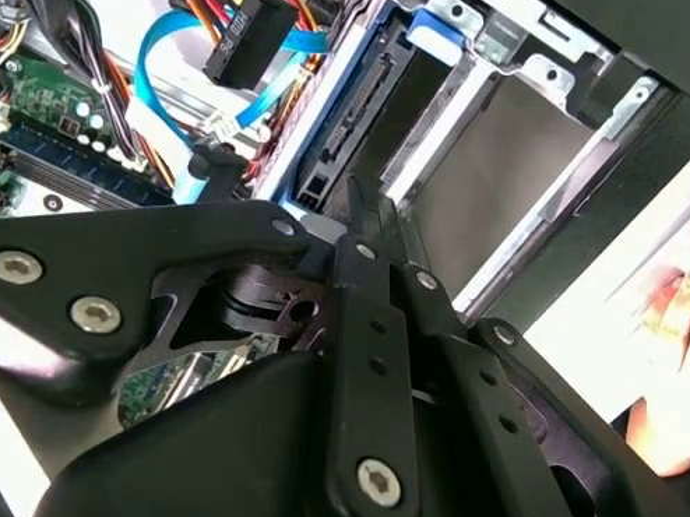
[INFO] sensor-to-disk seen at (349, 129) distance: 18.3 cm
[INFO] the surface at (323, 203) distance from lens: 19.6 cm
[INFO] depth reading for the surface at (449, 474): 8.2 cm
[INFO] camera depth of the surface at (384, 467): 6.7 cm
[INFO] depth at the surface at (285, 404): 7.8 cm
